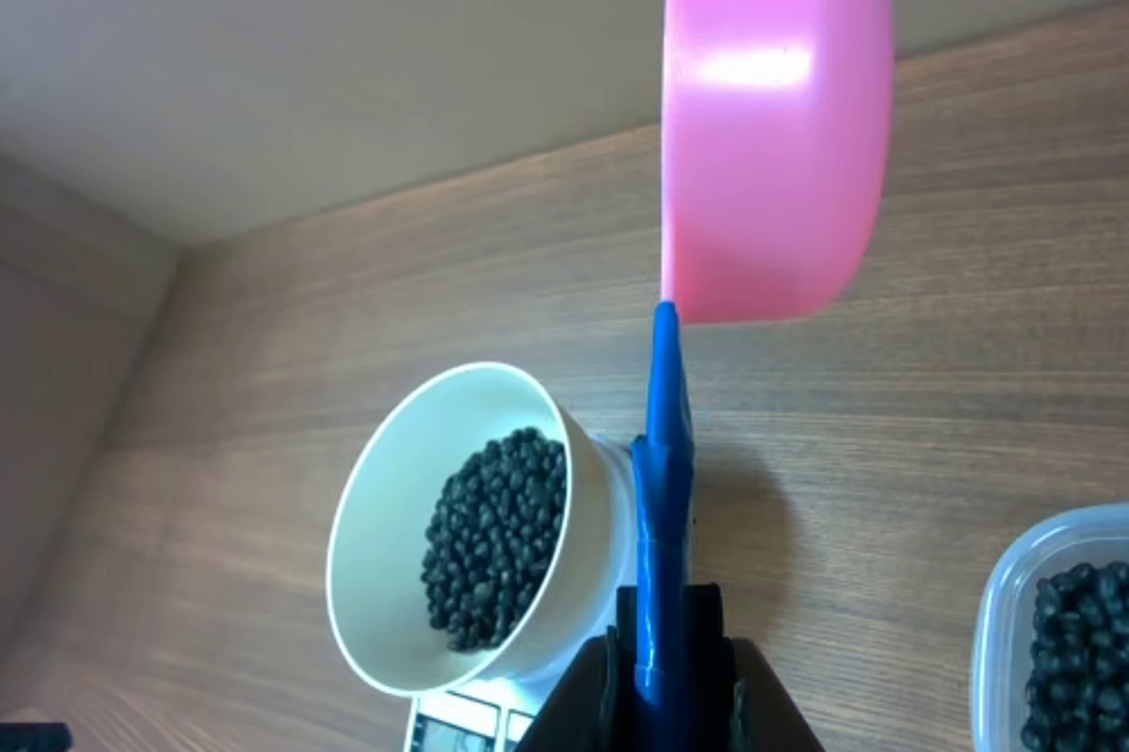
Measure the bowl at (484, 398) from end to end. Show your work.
Physical span ≈ 16.4 cm
Endpoints: (462, 682), (489, 365)
Span in the image = √((489 − 462)² + (682 − 365)²) = 318 px
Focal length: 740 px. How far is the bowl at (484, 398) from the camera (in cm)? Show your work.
Depth = focal length × physical span ÷ span in the image = 740 × 16.4 ÷ 318 = 38.2 cm
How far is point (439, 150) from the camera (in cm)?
64.0
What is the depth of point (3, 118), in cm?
72.9
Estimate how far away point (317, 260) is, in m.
0.746
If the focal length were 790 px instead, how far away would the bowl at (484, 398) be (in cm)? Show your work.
Depth = focal length × physical span ÷ span in the image = 790 × 16.4 ÷ 318 = 40.7 cm
